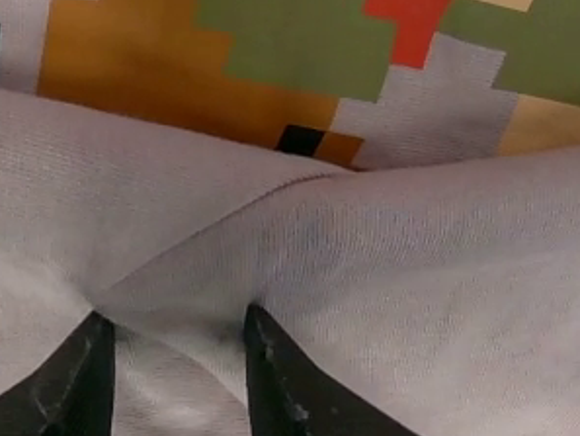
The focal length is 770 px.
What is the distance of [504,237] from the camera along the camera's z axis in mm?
143

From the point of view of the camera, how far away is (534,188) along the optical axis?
5.57 inches

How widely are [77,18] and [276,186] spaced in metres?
0.042

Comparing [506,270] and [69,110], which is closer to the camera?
[69,110]

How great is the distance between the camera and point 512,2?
0.133 meters

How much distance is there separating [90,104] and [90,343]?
3.9 cm

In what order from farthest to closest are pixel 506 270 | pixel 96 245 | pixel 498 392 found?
1. pixel 498 392
2. pixel 506 270
3. pixel 96 245

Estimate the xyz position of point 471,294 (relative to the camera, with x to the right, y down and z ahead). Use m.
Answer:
(0.034, 0.015, 0.151)

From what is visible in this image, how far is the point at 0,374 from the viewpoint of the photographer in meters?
0.143

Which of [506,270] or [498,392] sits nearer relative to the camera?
[506,270]

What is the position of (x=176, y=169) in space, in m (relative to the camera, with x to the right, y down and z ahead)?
(-0.019, -0.008, 0.124)

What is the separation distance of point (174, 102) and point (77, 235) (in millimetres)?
28

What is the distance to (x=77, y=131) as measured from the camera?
0.118 m

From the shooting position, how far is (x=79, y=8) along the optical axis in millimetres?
114

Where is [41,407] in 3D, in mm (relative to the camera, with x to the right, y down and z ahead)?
(-31, 24, 93)

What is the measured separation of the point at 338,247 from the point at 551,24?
0.173 ft

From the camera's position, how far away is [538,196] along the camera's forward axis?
142 mm

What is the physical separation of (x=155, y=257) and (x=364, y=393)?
57mm

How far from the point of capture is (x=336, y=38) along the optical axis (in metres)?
0.128

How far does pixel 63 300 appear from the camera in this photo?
0.436 feet

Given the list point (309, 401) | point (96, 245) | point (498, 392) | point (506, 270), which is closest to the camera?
point (309, 401)

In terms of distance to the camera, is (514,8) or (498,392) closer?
(514,8)
